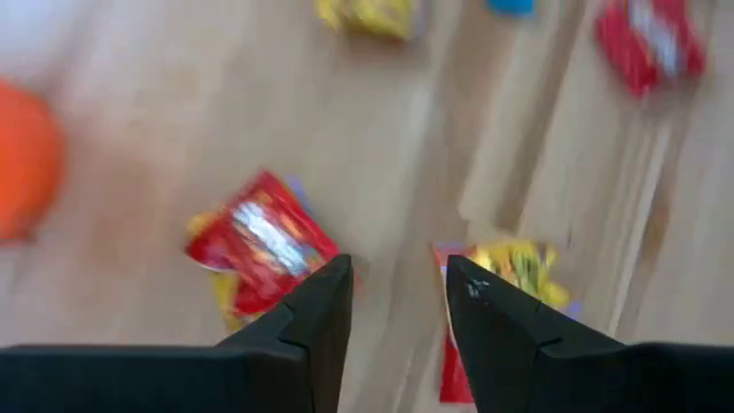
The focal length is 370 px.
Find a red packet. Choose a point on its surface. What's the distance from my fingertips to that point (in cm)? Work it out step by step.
Where the fingertips would meet: pixel (404, 274), depth ≈ 11.0 cm
Red packet: pixel (650, 45), depth ≈ 25.7 cm
Forward = object depth - fingertip depth = 25.7 - 11.0 = 14.7 cm
Right of the fingertips ≈ 18.6 cm
Down from the fingertips ≈ -13.4 cm
Straight-line distance = √(forward² + right² + down²) = √(14.7² + 18.6² + (-13.4)²) = 27.2 cm
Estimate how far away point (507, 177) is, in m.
0.254
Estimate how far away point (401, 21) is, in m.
0.238
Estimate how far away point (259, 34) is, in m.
0.247
